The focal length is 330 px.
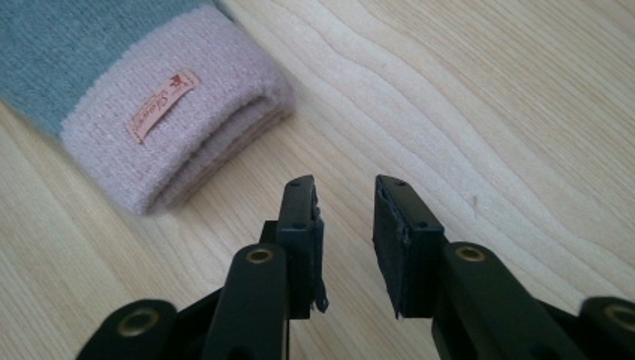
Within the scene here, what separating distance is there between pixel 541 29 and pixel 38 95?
242 mm

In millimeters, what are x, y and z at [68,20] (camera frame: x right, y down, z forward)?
(-121, -77, 157)

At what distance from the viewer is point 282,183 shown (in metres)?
0.148

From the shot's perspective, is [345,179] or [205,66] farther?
[345,179]

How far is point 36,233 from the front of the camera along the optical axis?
148 mm

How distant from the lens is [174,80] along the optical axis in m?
0.121

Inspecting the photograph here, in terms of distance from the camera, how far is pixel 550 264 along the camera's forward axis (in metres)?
0.139

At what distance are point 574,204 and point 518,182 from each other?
26 mm

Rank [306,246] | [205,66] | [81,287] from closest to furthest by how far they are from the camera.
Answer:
[306,246] → [205,66] → [81,287]

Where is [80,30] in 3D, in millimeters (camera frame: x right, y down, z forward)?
(-114, -72, 156)

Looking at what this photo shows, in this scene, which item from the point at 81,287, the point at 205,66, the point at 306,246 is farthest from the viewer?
the point at 81,287

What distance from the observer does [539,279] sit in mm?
138

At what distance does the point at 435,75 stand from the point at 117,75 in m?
0.139

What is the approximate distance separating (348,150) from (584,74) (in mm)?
120

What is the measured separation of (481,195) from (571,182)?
4.1 centimetres

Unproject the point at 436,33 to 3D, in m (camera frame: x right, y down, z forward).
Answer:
(0.059, -0.072, 0.160)

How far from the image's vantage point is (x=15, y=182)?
0.152 m

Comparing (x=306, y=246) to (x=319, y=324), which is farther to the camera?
(x=319, y=324)

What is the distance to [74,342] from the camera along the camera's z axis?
13.8 cm

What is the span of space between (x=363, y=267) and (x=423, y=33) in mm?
117

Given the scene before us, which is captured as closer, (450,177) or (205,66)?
(205,66)

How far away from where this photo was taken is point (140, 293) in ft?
0.463

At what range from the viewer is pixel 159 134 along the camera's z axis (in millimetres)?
118
